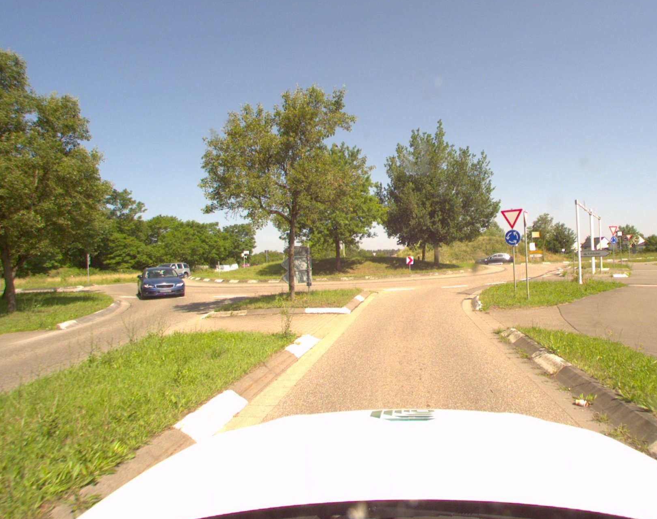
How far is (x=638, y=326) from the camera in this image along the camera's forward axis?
25.0ft

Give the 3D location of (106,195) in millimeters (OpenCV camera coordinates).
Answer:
(-7769, -2273, 15876)

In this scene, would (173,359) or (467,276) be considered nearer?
(173,359)

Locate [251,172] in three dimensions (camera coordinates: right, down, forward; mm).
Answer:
(-2087, -2481, 11908)

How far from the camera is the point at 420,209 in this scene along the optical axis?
28.2 meters

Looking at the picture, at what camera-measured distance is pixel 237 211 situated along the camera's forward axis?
502 inches

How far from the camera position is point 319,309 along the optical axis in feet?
38.5

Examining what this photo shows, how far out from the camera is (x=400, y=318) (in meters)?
10.2

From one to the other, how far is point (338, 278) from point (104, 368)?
20.0 m

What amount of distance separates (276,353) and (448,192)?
24324mm

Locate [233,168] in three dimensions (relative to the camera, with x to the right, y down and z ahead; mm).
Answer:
(-2798, -2783, 12908)

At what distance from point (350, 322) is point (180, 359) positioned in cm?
483

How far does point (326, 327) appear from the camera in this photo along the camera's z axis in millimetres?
9157

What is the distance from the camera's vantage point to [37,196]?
16.3 m

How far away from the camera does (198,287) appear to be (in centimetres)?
2581

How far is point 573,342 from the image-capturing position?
565 cm

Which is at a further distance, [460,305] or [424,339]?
[460,305]

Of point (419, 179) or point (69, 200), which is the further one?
point (419, 179)

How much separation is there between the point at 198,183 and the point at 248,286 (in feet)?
41.1

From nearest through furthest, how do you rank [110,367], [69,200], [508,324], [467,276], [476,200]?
1. [110,367]
2. [508,324]
3. [69,200]
4. [467,276]
5. [476,200]

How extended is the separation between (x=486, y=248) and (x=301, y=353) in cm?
5818

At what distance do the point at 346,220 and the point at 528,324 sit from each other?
18693 mm

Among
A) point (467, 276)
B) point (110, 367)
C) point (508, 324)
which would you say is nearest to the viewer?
point (110, 367)
